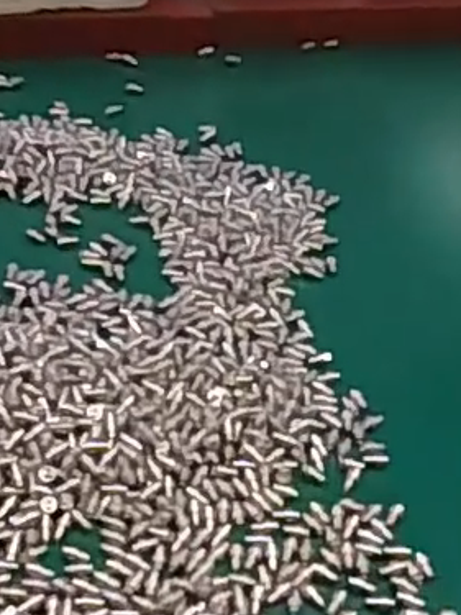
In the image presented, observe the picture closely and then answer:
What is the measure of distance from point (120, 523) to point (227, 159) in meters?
0.231

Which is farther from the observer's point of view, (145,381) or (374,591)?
(145,381)

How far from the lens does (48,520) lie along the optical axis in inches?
13.46

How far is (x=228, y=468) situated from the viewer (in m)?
0.365

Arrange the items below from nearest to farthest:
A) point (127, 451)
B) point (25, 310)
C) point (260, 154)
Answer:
point (127, 451) → point (25, 310) → point (260, 154)

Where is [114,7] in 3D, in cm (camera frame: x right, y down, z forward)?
(-6.9, -17.9, 57.6)

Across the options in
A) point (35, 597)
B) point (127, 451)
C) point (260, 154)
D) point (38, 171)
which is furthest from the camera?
point (260, 154)

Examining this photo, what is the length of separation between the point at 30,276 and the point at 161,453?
11.7 centimetres

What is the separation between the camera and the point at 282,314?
42.9 cm

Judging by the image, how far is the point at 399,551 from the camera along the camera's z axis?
345mm

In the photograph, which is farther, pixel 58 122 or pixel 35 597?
pixel 58 122

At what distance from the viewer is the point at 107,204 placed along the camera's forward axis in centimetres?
47.8

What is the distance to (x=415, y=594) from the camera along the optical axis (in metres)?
0.334

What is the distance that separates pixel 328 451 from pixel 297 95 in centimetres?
43.9

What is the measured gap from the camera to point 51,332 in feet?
1.332

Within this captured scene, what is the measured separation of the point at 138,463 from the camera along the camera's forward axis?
355 mm

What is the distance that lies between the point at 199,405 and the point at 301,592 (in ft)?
0.283

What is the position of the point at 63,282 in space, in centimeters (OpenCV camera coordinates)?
(-7.4, -1.1, 43.2)

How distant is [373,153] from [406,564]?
0.500 metres

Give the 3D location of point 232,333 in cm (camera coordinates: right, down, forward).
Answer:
(0.1, 1.1, 41.8)

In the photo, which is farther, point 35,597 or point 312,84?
point 312,84

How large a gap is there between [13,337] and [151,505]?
9.9cm

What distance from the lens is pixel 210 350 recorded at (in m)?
0.410
